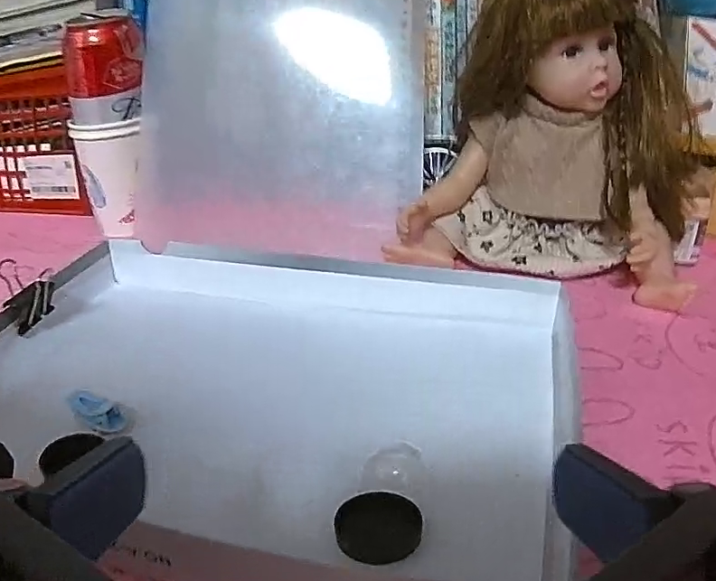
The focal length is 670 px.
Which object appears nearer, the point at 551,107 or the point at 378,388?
the point at 378,388

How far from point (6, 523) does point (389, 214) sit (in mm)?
439

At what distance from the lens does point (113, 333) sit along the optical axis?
0.385 metres

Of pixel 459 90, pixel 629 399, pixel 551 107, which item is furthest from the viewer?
pixel 459 90

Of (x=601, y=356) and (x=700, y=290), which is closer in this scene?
(x=601, y=356)

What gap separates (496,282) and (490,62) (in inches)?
6.17

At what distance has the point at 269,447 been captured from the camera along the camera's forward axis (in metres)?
0.299

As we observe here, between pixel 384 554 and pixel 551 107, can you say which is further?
pixel 551 107

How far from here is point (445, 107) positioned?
0.515 m

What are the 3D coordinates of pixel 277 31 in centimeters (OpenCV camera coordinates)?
(-6.3, -20.6, 50.5)

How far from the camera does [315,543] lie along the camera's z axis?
0.812ft

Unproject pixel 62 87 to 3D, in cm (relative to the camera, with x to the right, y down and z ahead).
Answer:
(-26.4, -18.2, 54.4)

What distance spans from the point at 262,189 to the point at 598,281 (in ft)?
0.854

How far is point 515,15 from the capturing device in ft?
1.323

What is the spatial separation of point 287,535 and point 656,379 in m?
0.222

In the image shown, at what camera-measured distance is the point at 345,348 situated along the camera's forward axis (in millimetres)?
372

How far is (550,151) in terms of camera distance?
0.451 metres

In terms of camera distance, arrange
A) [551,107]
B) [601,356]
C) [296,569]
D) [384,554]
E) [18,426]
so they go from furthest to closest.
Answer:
1. [551,107]
2. [601,356]
3. [18,426]
4. [384,554]
5. [296,569]

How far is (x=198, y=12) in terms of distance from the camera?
50.4 cm

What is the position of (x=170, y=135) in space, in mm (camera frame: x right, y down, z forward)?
(-148, -122, 509)

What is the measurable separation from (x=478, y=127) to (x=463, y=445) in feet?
0.859

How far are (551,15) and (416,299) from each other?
0.658 feet

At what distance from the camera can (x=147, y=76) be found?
50.4cm
